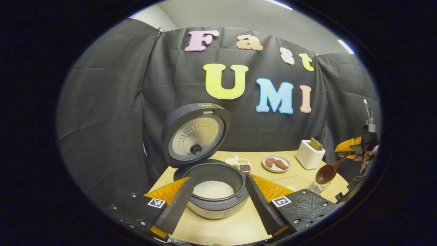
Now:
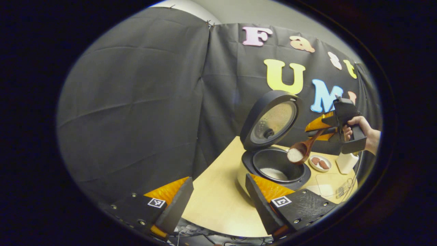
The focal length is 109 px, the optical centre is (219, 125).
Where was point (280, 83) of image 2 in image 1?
[220, 88]
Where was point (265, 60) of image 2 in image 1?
[205, 66]
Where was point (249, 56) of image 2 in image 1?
[188, 63]
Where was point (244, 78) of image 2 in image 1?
[182, 88]
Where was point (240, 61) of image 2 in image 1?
[178, 69]
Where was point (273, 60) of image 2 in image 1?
[214, 64]
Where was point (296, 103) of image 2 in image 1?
[217, 114]
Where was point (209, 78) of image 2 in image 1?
[148, 91]
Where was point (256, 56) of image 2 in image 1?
[195, 62]
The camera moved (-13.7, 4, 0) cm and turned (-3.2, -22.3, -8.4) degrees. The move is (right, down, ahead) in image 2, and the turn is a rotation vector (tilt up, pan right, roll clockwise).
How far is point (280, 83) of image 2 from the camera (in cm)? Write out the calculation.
Match in image 1: (220, 88)
Lens distortion: too large to triangulate
Depth by eye ≈ 69.6 cm
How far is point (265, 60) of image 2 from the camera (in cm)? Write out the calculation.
Match in image 1: (205, 66)
Lens distortion: too large to triangulate
Depth by eye ≈ 68.4 cm
